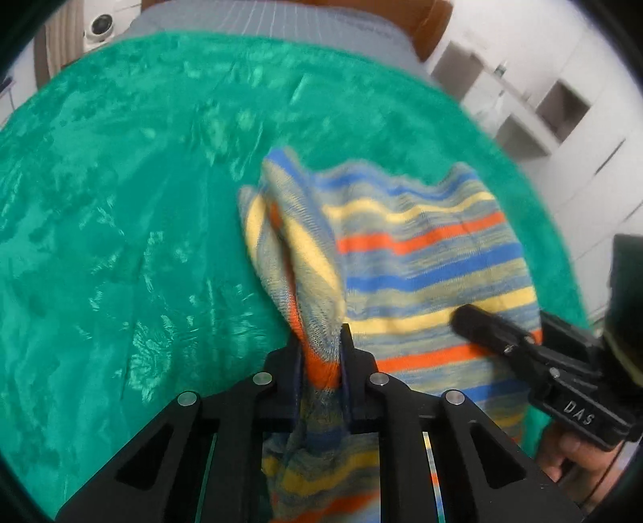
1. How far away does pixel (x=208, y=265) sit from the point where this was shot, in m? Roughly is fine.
about 0.13 m
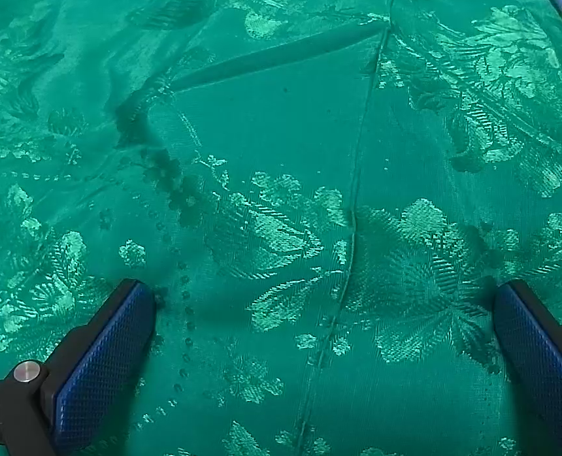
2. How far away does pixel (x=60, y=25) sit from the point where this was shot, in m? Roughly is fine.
about 0.18 m
